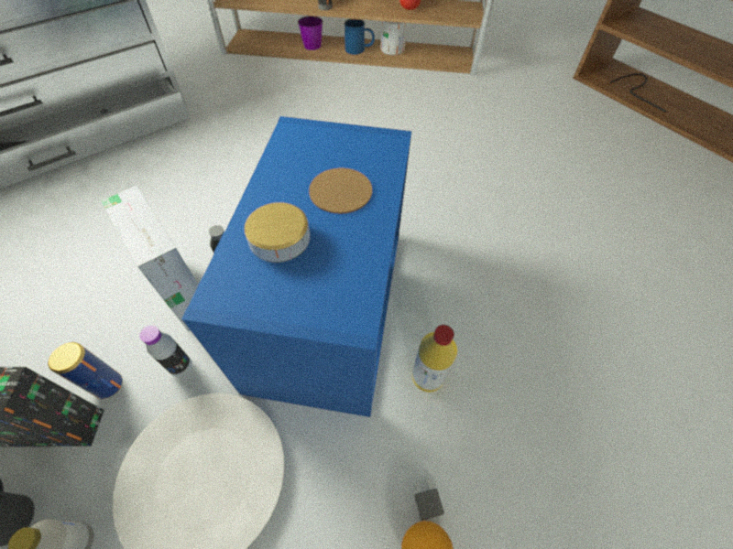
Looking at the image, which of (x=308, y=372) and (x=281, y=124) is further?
(x=281, y=124)

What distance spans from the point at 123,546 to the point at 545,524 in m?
0.64

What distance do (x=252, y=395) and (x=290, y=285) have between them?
1.001 feet

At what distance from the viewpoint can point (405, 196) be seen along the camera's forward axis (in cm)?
102.9

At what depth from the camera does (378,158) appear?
2.202 feet

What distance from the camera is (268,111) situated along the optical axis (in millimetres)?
1230

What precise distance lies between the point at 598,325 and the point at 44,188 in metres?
1.35

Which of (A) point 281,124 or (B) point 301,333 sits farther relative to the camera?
(A) point 281,124

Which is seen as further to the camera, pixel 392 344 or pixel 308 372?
pixel 392 344

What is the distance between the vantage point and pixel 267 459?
660mm

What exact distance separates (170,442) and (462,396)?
51.3cm

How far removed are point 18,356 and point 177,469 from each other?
408mm

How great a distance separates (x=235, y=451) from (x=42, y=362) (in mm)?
425

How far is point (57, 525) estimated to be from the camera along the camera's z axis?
54.5 centimetres

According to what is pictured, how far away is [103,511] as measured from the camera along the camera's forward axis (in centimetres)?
62.7

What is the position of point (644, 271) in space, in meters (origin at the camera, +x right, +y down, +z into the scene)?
(0.625, -0.007, 0.904)

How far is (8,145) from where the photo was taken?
1.06 m

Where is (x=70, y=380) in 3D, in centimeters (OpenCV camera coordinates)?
(-47.4, 16.9, 64.3)

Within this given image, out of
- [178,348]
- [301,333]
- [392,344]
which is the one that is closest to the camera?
[301,333]

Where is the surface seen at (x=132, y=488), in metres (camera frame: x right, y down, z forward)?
(-0.368, 0.337, 0.632)

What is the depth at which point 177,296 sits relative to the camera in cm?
71.7

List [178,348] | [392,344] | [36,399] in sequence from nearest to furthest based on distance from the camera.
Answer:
[36,399]
[178,348]
[392,344]

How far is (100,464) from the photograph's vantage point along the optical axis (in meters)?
0.67
